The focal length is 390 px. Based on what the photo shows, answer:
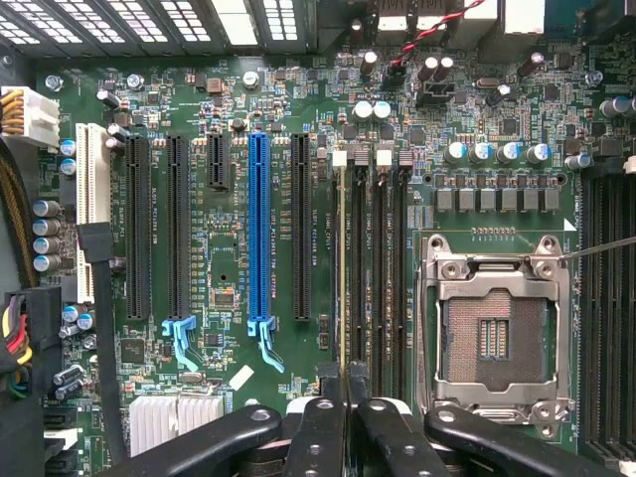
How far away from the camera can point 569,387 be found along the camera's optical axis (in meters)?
0.195

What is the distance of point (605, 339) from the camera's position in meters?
0.193

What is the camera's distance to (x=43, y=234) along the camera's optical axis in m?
0.191

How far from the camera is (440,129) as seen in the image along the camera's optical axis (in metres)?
0.195

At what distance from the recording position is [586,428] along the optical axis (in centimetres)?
19.2

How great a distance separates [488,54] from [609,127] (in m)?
0.073

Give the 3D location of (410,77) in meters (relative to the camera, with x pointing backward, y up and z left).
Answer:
(-0.195, 0.083, -0.047)

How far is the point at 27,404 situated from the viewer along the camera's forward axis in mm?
170

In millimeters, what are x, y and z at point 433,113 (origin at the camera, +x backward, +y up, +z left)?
(-195, 65, -58)

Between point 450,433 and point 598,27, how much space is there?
203 mm

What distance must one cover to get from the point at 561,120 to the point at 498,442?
171mm

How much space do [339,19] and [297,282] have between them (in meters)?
0.128

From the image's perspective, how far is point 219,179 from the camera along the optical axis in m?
0.187

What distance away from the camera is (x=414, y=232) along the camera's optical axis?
7.70 inches

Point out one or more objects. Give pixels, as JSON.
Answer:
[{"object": "ram", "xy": [342, 267]}]
